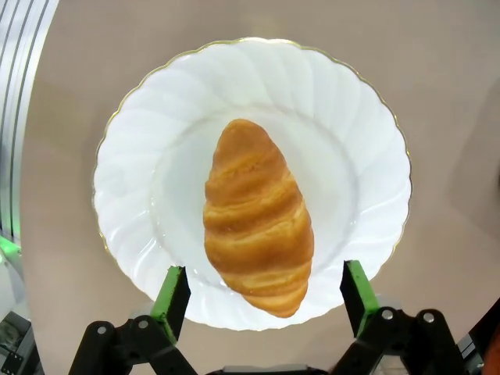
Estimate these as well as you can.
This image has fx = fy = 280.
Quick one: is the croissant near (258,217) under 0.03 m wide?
nope
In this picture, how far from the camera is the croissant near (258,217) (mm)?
approx. 150 mm
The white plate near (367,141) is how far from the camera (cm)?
approx. 16.5 cm
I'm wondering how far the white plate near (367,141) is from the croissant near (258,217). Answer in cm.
approx. 8.5 cm
